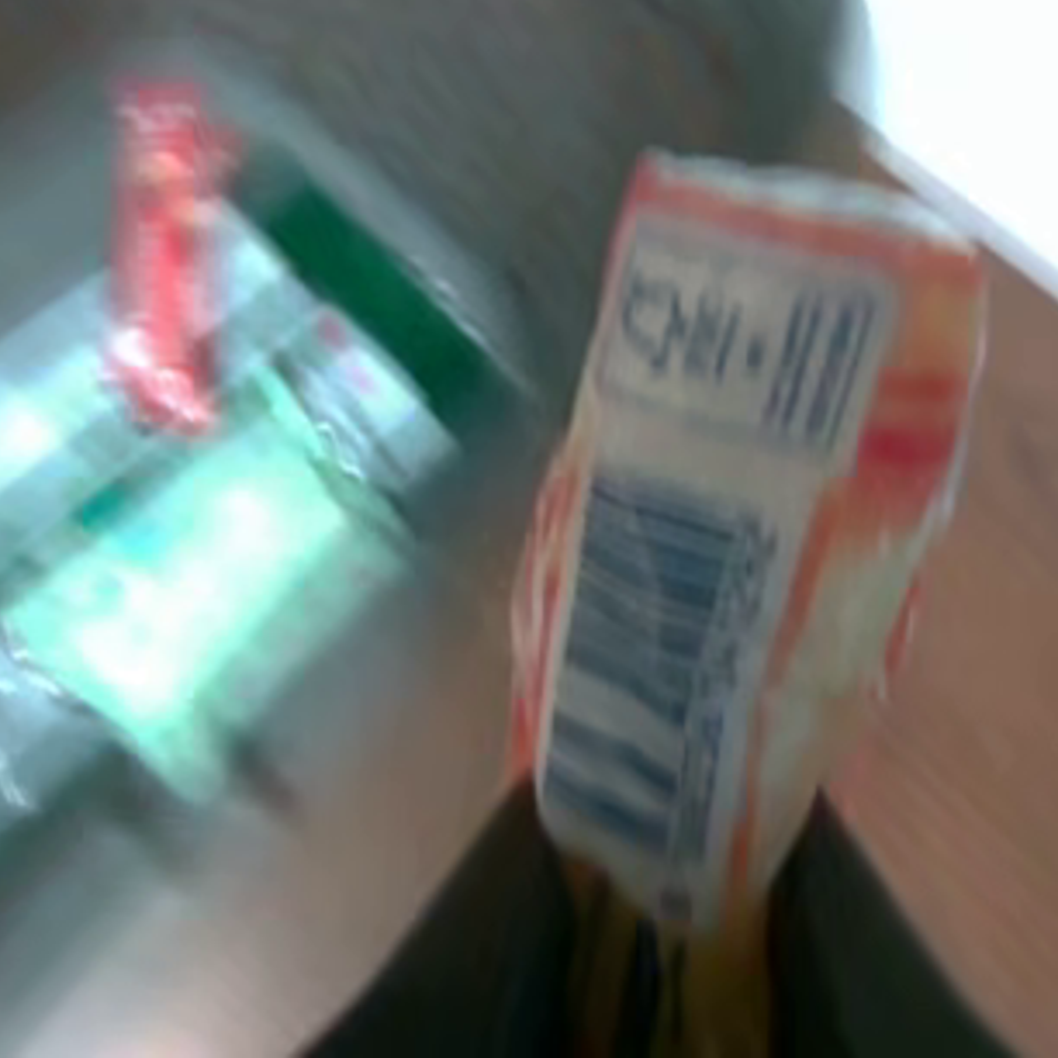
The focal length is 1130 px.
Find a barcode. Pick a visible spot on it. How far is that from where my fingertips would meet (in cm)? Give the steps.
Where the fingertips would meet: pixel (633, 834), depth ≈ 9.5 cm
Barcode: pixel (679, 551), depth ≈ 7.7 cm
Ahead = object depth − fingertip depth = 7.7 − 9.5 = -1.8 cm
Right of the fingertips ≈ 0.3 cm
Down from the fingertips ≈ -2.6 cm
Distance = √(ahead² + right² + down²) = √((-1.8)² + 0.3² + (-2.6)²) = 3.2 cm
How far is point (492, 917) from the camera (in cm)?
6.9
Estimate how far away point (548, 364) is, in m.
0.529
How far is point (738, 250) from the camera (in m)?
0.076
